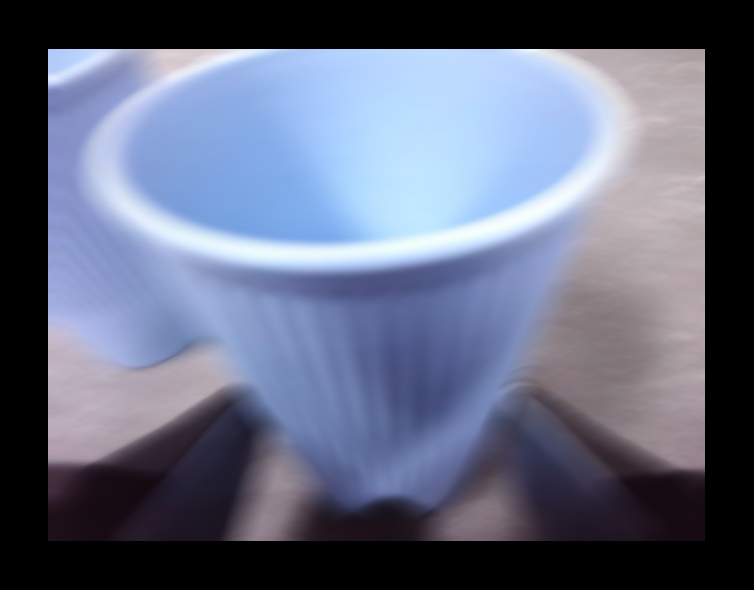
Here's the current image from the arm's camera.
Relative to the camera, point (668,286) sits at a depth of 18.1cm.
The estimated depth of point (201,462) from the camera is 8.7cm.
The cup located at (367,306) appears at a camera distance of 5.3cm.
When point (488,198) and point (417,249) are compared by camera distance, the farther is point (488,198).
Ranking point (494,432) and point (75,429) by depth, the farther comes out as point (75,429).
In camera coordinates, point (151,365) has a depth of 18.4cm.
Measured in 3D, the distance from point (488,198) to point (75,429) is 17.1cm.
